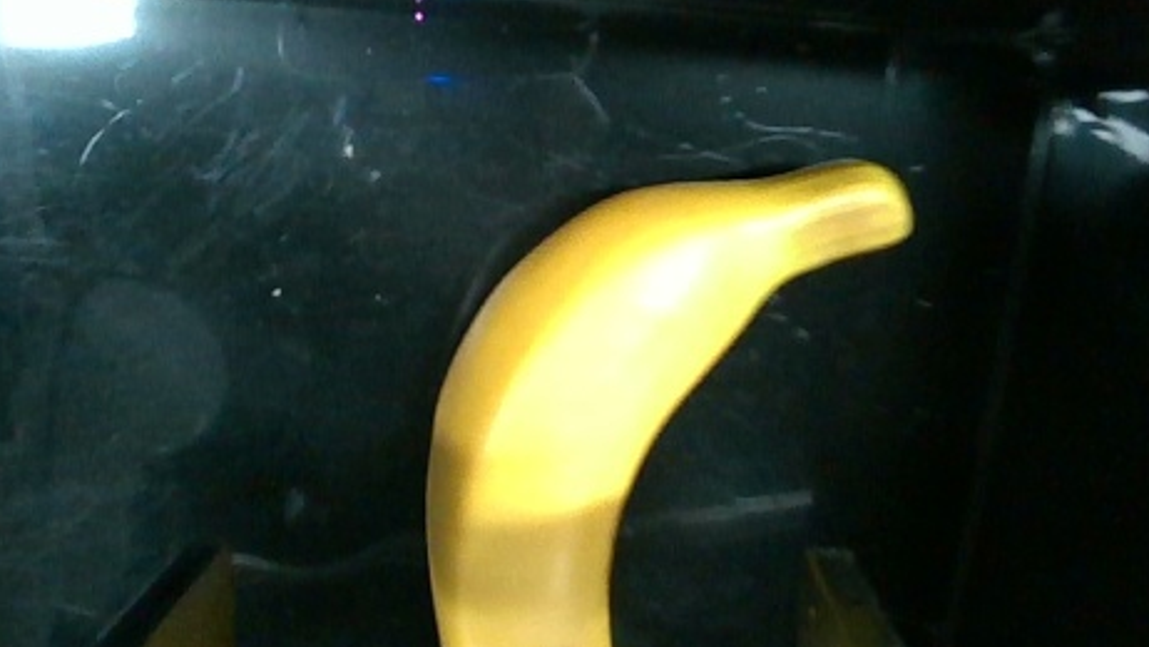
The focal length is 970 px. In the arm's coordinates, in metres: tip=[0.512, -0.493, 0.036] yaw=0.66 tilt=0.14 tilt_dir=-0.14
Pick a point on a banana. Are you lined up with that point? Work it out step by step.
Banana: at (570, 479)
Spot straight below the gripper: (516, 601)
Error right in the image: about 0.009 m
Error up in the image: about 0.022 m
Image right, in the arm's axes = (cos(yaw), sin(yaw)) = (cos(0.66), sin(0.66)) = (0.790, 0.613)
Image up, in the arm's axes = (-sin(yaw), cos(yaw)) = (-0.613, 0.790)
Move = error right * image right + error up * image up = 0.009 * (0.790, 0.613) + 0.022 * (-0.613, 0.790) = (-0.006, 0.023) m
Goal = tip + move = (0.512, -0.493) + (-0.006, 0.023) = (0.506, -0.470) m
Length of the move = sqrt((-0.006)^2 + 0.023^2) = 0.024 m
Lined up (within 0.02 m)? 0.024 >= 0.02, so no
